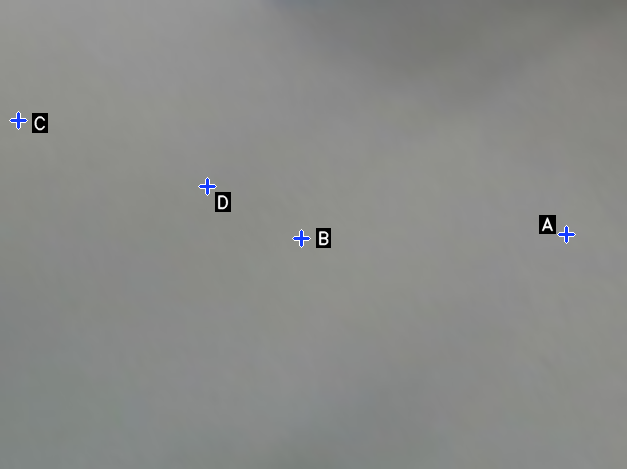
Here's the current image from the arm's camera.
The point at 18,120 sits 0.21 meters from the camera.
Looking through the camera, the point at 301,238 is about 0.20 meters away.
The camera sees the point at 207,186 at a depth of 0.20 meters.
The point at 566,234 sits 0.21 meters from the camera.
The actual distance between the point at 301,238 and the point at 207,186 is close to 0.03 meters.
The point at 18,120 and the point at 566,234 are 0.14 meters apart.
